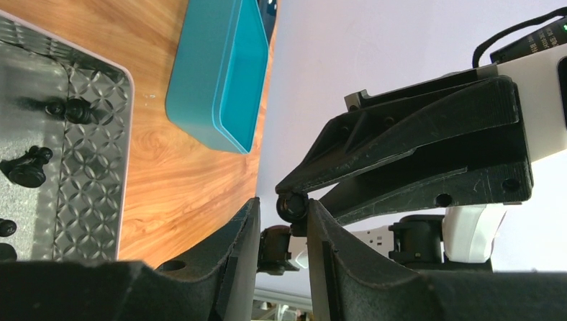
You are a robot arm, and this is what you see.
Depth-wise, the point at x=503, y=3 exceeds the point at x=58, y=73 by 63.1 cm.
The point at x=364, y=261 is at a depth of 7.5 cm.
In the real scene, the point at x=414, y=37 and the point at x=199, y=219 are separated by 75.6 cm, point to point.
